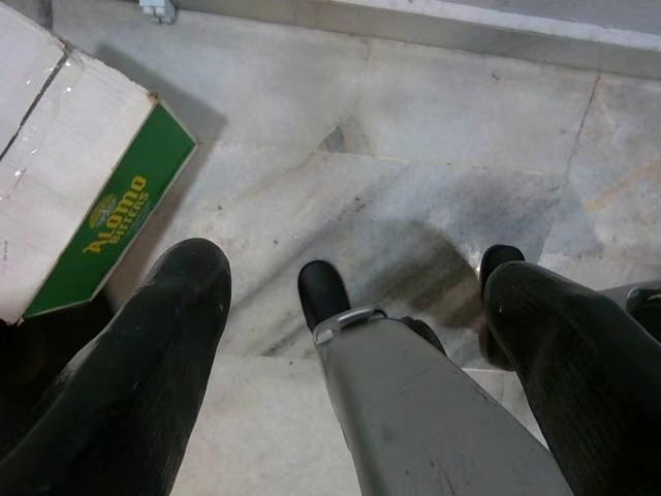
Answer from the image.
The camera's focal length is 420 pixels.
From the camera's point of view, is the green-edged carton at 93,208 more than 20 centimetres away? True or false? True.
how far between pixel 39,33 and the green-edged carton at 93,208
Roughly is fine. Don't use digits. Eighteen centimetres.
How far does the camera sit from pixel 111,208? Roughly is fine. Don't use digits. Forty-seven centimetres.
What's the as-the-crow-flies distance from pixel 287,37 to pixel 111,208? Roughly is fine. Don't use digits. Thirty-four centimetres.
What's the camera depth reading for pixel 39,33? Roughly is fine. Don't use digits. Forty-one centimetres.
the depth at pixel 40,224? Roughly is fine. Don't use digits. Forty-three centimetres.
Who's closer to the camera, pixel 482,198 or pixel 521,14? Pixel 521,14.
